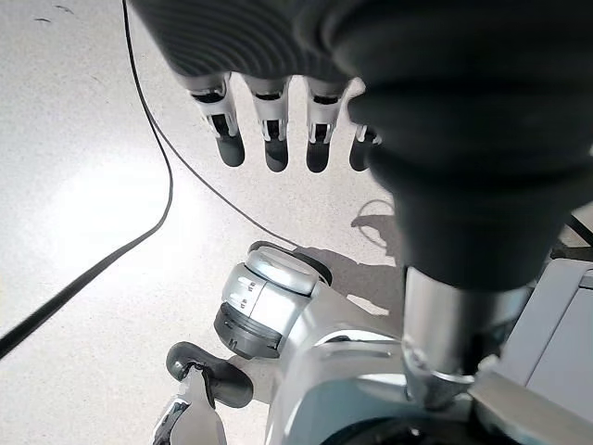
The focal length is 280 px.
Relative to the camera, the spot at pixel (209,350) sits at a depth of 0.616 m.
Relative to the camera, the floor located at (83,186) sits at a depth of 0.579 m.
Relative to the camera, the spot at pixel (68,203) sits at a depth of 0.578 m.
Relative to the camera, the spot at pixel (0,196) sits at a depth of 0.569 m.
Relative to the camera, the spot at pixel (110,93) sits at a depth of 0.576 m.
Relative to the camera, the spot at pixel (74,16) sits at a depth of 0.568 m.
